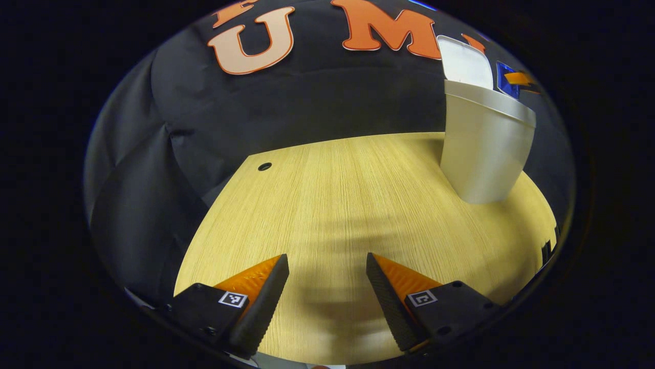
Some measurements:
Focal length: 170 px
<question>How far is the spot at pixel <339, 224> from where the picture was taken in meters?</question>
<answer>About 0.273 meters.</answer>
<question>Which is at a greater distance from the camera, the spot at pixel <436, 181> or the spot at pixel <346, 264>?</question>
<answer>The spot at pixel <436, 181>.</answer>
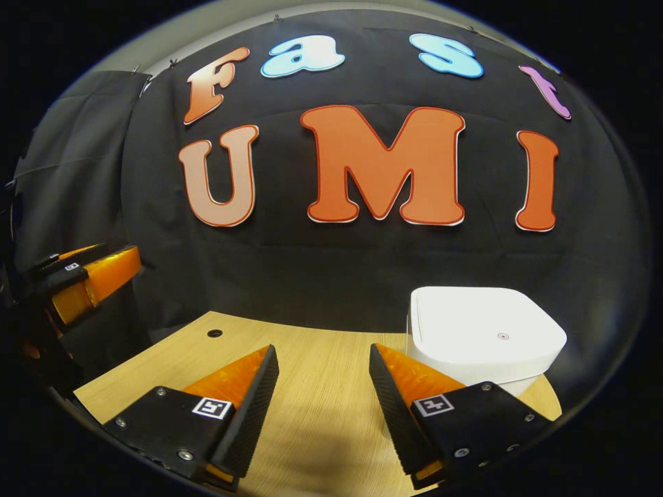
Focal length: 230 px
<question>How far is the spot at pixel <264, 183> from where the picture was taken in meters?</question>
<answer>About 0.501 meters.</answer>
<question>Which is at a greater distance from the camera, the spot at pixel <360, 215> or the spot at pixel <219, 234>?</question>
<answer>The spot at pixel <219, 234>.</answer>
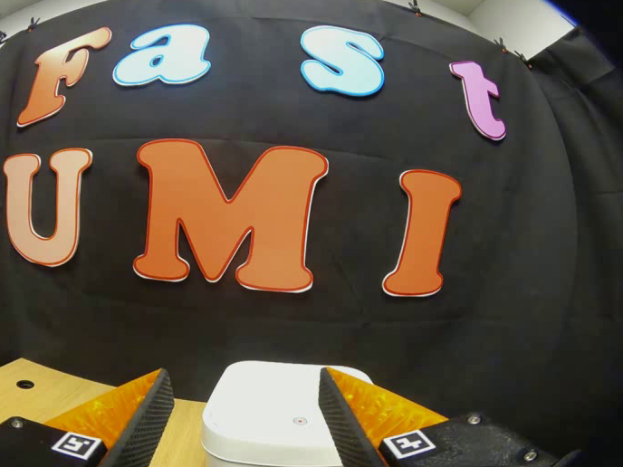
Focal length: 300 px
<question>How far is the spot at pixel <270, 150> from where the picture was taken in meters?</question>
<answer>About 0.470 meters.</answer>
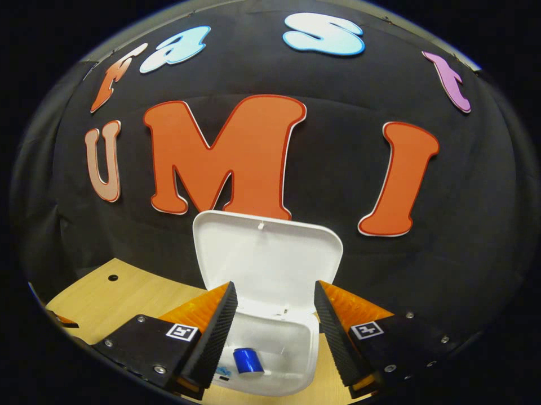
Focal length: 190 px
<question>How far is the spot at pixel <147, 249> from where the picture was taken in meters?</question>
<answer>About 0.463 meters.</answer>
